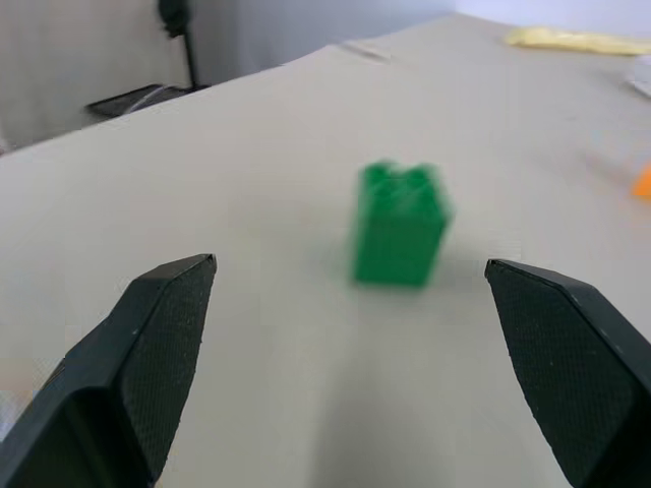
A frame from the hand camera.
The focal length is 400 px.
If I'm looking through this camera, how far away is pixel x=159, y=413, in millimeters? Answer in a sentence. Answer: The depth of pixel x=159, y=413 is 67 millimeters.
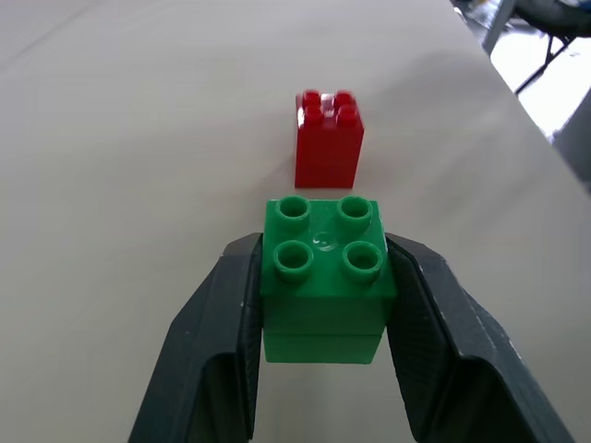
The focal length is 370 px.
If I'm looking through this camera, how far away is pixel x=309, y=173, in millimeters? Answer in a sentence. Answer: The depth of pixel x=309, y=173 is 187 millimeters.
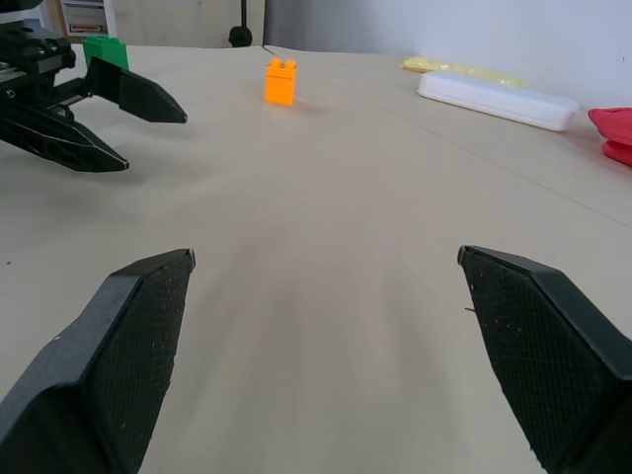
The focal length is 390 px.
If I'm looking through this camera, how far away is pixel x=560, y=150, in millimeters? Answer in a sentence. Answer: The depth of pixel x=560, y=150 is 405 millimeters.
